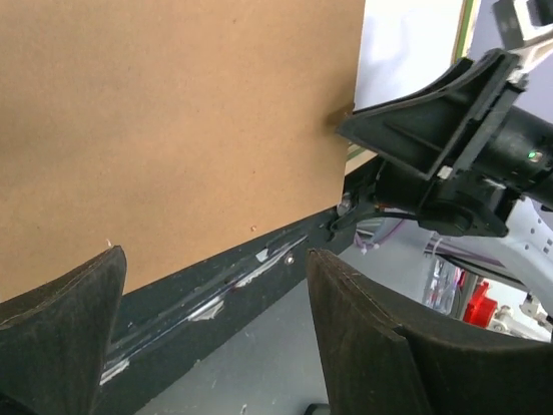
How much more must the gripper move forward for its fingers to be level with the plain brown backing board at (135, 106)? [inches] 4.5 inches
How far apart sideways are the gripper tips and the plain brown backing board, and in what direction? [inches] 2.1 inches left
